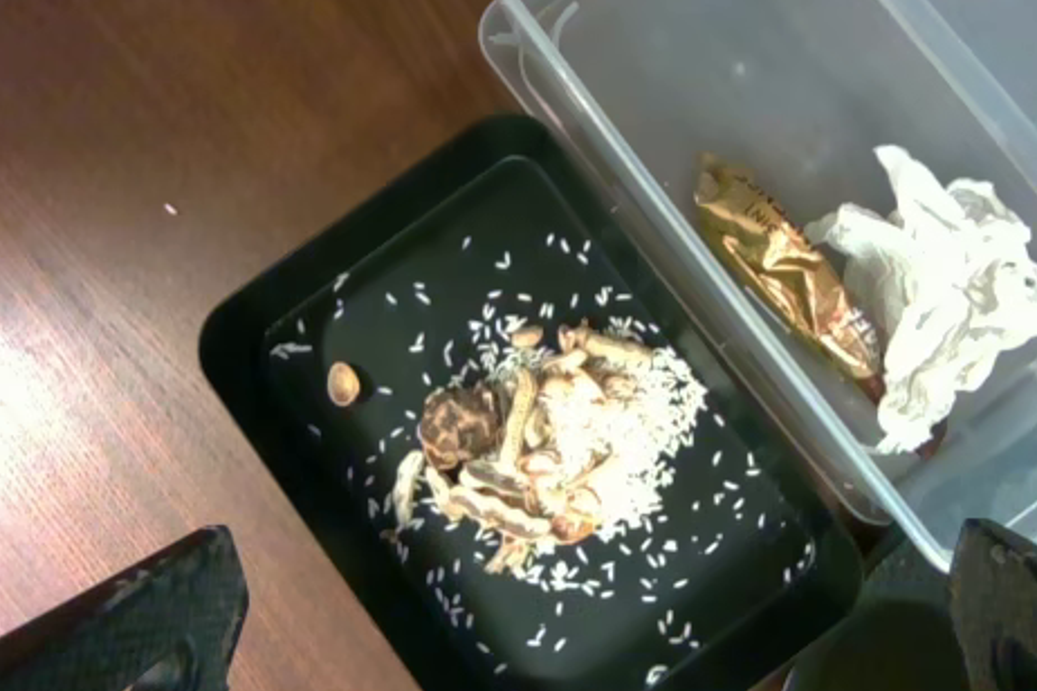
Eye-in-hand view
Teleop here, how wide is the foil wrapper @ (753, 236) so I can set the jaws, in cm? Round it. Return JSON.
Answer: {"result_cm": 3}
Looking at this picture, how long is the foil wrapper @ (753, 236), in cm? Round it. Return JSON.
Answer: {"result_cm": 12}
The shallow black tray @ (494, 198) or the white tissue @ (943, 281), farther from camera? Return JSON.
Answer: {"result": "shallow black tray"}
